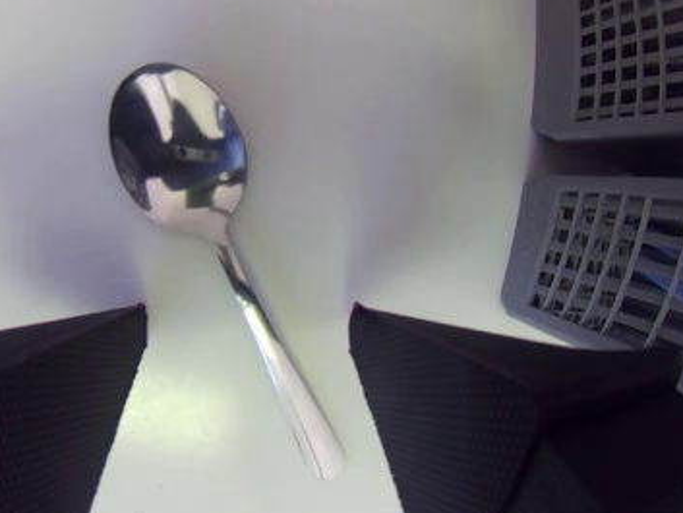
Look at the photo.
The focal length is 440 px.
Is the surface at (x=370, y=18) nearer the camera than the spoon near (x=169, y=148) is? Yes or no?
no
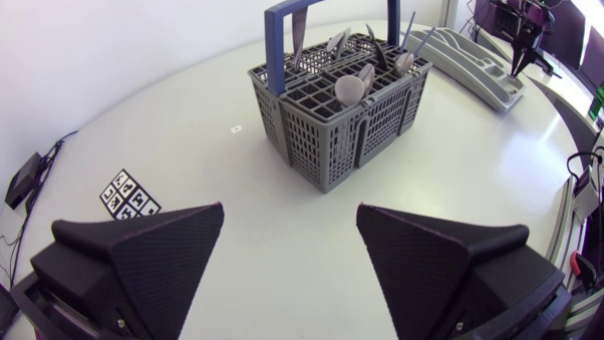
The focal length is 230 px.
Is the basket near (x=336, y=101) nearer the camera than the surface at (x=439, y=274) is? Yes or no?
no
